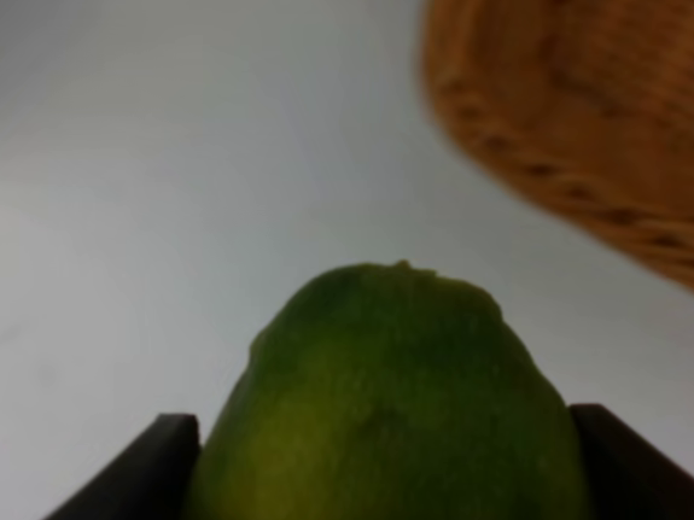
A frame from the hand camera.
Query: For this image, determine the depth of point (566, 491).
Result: 0.095 meters.
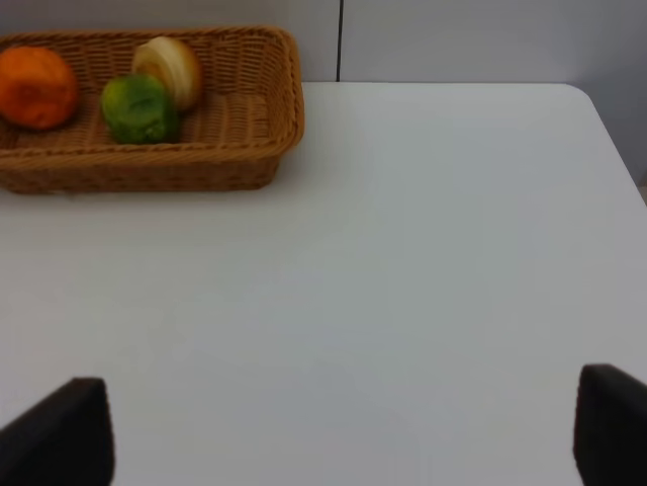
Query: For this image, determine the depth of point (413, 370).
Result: 0.430 meters.
